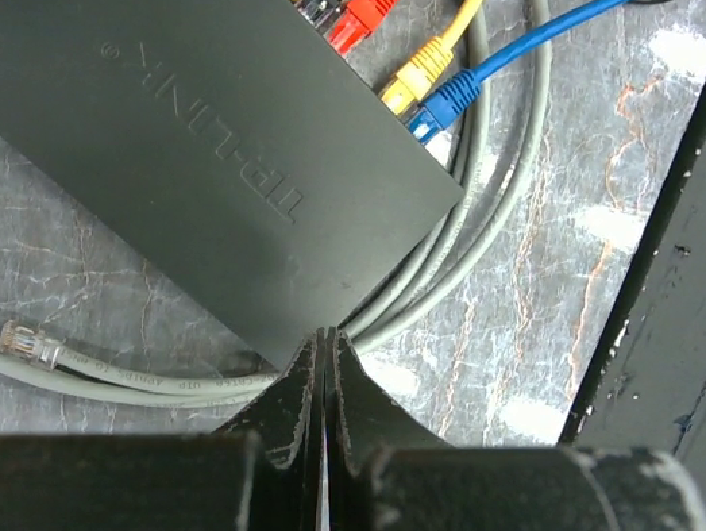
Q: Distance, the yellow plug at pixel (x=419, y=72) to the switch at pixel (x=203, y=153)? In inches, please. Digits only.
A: 3.4
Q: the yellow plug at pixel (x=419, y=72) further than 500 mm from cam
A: No
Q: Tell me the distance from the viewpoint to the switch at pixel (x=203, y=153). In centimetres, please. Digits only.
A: 18.3
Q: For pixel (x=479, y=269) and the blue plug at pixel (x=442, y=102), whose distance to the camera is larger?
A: pixel (x=479, y=269)
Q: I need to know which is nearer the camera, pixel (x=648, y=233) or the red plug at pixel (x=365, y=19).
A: red plug at pixel (x=365, y=19)
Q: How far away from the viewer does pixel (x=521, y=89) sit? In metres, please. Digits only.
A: 0.238
